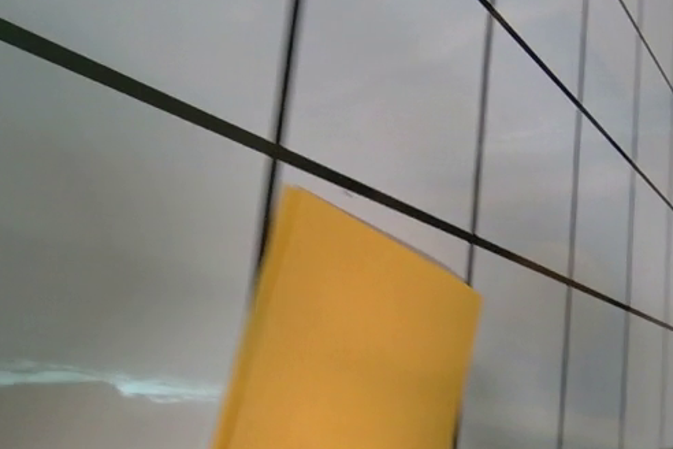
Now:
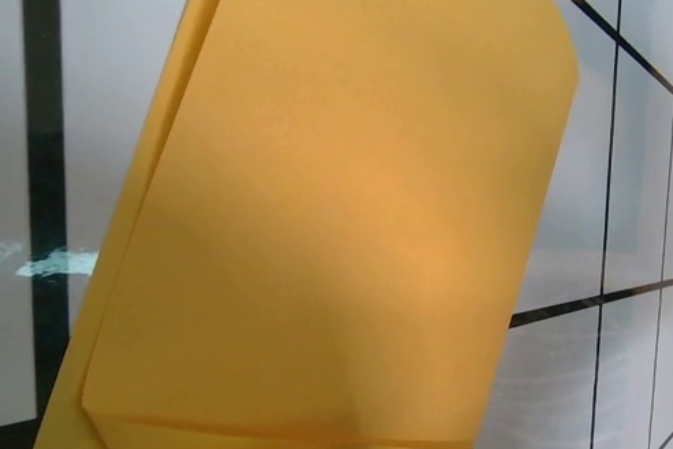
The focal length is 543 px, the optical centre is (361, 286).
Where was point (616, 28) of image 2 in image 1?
[568, 276]
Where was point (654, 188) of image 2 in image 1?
[609, 385]
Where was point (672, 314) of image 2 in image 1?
out of view
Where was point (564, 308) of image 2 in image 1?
out of view
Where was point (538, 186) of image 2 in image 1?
[502, 398]
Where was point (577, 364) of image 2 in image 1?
out of view
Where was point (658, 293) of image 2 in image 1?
out of view
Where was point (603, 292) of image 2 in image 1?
out of view
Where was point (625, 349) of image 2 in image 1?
out of view
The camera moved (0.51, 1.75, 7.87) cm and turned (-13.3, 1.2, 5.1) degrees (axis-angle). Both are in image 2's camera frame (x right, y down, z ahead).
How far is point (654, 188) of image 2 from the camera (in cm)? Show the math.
Match in image 1: (609, 385)
Lens distortion: small
With the camera's turn undone = (609, 385) rotated by (13.3, -1.2, -5.1) degrees = (595, 236)
Disparity in x = 595 - 654 = -59 px
Pixels from centre = 595 - 361 = 234 px
Depth = (focal length · move right - pixels from centre · move ahead) / disparity = (543 · 0.51 - 234 · 7.87) / (-59) = (276.93 - 1841.58) / (-59) = -1564.65 / (-59) = 26.5 cm
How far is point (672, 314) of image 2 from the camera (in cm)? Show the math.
Match in image 1: out of view, so can't triangulate
Depth ≈ 31.5 cm
